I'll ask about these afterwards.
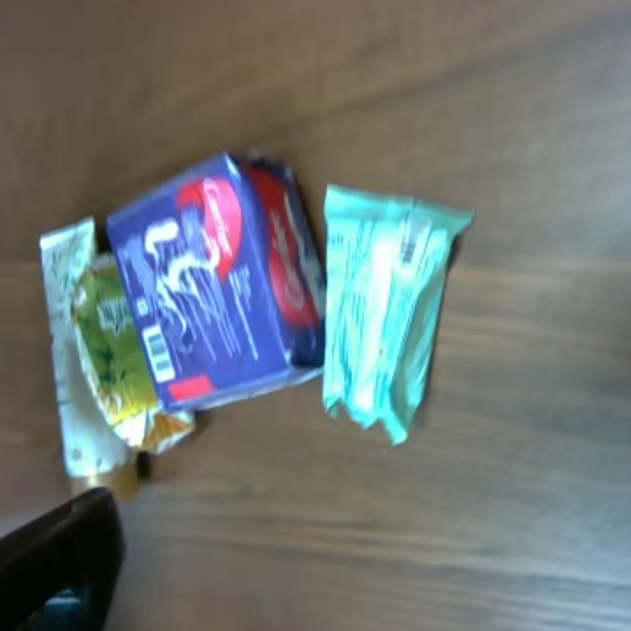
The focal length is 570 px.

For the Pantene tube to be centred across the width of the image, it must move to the right.
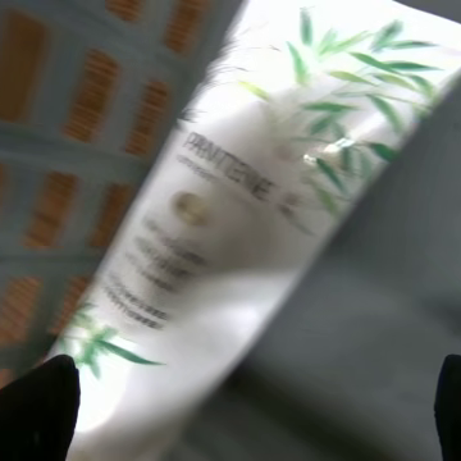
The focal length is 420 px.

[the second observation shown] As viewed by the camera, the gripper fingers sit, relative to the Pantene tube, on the left.
